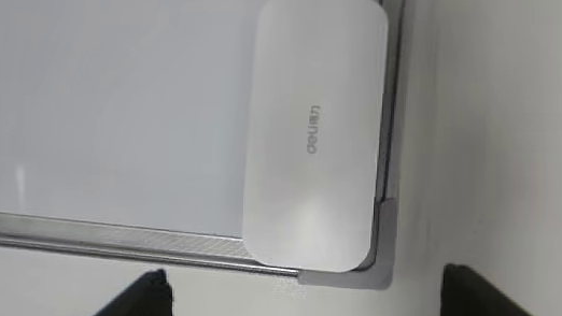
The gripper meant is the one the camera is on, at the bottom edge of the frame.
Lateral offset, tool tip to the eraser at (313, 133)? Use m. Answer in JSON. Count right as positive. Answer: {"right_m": 0.008}
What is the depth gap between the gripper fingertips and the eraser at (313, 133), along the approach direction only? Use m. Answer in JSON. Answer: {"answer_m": 0.149}
